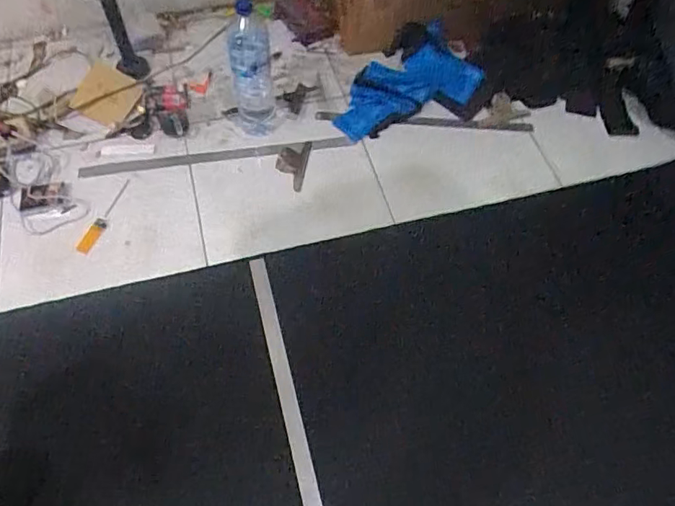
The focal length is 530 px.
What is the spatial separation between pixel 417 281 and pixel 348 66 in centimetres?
59.6

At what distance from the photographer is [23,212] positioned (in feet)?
3.534

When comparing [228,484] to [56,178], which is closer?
[228,484]

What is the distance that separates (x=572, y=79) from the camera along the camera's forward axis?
48.89 inches

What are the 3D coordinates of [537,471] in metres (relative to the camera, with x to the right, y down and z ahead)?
(0.382, 0.416, 1.005)

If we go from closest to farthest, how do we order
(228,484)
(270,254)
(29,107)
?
(228,484) → (270,254) → (29,107)

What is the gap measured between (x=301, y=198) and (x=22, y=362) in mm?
629

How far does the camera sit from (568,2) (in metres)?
1.190

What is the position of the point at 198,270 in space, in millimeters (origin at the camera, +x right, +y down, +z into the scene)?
(-275, 35, 1044)

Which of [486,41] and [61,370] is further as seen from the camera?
[486,41]

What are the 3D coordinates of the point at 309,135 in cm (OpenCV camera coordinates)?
(-6.5, -26.9, 121.1)

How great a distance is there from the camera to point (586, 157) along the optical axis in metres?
1.241

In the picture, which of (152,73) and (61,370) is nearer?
(61,370)

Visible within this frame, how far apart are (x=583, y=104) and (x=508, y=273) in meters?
0.480

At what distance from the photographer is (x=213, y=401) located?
1.014 metres

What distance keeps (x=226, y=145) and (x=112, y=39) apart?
1.120ft

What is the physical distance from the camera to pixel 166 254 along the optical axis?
1.067 metres

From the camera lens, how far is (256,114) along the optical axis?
119.8 cm

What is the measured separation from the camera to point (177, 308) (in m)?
1.051

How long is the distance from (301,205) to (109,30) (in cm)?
57.4

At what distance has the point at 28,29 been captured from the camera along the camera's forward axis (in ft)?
4.236

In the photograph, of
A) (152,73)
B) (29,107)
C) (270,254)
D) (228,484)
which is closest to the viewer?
(228,484)

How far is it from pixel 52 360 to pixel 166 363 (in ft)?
0.687
